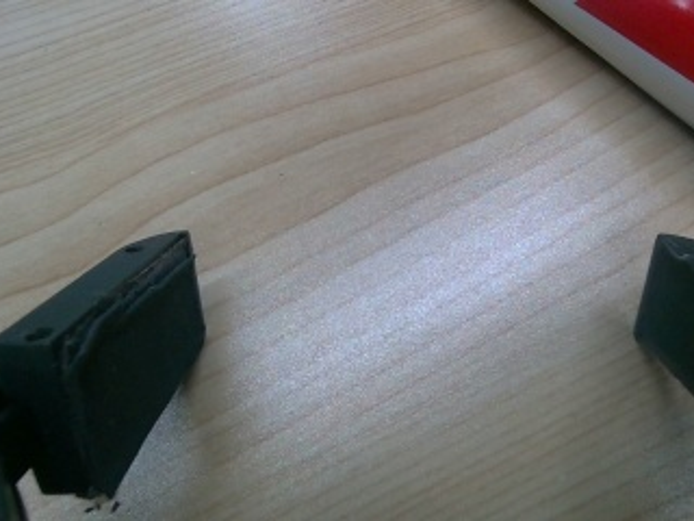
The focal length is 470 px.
what is distance of the spot at (384,255) to the camera
a: 4.2 in
b: 8.4 in
a
Kindly provide the distance between the spot at (207,81) and the spot at (224,159). Use inches.
1.0 in
Is the spot at (207,81) more remote from the camera than the spot at (198,270)?
a: Yes
b: No
a
From the camera's point of view, is the spot at (395,61) or the spot at (649,361) farther away?
a: the spot at (649,361)
b: the spot at (395,61)
b
please estimate depth for the spot at (371,252)
a: 1.3 in
b: 4.2 in
c: 1.9 in
d: 2.9 in
b
